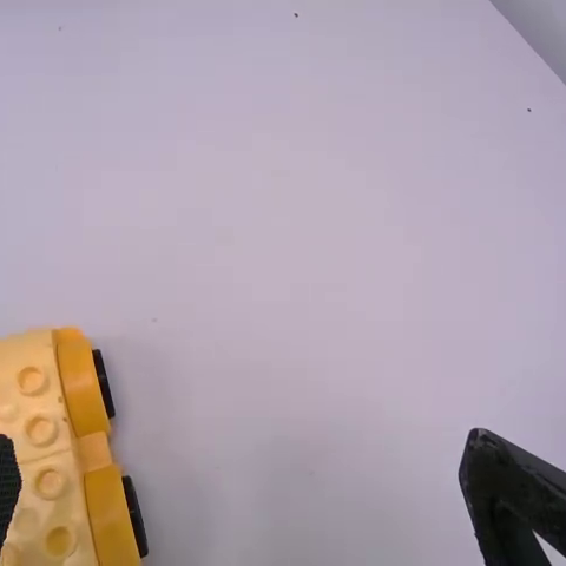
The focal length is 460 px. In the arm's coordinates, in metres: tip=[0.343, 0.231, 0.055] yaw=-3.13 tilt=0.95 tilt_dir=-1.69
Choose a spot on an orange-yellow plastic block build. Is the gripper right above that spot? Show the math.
Orange-yellow plastic block build: at (27, 388)
Where the gripper would land: (194, 492)
Gap right in the image ≈ -0.058 m
Gap up in the image ≈ 0.026 m
Image right, in the arm's axes = (cos(yaw), sin(yaw)) = (cos(-3.13), sin(-3.13)) = (-1.000, -0.012)
Image up, in the arm's axes = (-sin(yaw), cos(yaw)) = (0.012, -1.000)
Move = gap right × image right + gap up × image up = -0.058 × (-1.000, -0.012) + 0.026 × (0.012, -1.000) = (0.058, -0.025) m
New position = tip + move = (0.343, 0.231) + (0.058, -0.025) = (0.401, 0.206) m
Distance to move = √(0.058² + (-0.025)²) = 0.063 m
Lined up (within 0.02 m)? 0.063 ≥ 0.02, so no
